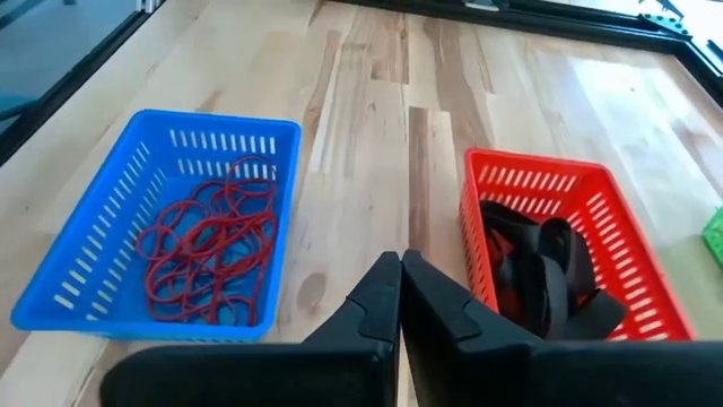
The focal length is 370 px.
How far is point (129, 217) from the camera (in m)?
0.236
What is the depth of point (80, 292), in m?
0.195
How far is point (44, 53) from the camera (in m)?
1.701
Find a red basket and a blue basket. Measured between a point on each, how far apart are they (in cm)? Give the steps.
Red basket: at (546, 187), depth ≈ 28.7 cm
Blue basket: at (176, 148), depth ≈ 27.1 cm
Gap across the image ≈ 28.3 cm
Depth gap = 28.7 − 27.1 = 1.6 cm
Straight-line distance = √(gap across the image² + depth gap²) = √(28.3² + 1.6²) = 28.3 cm
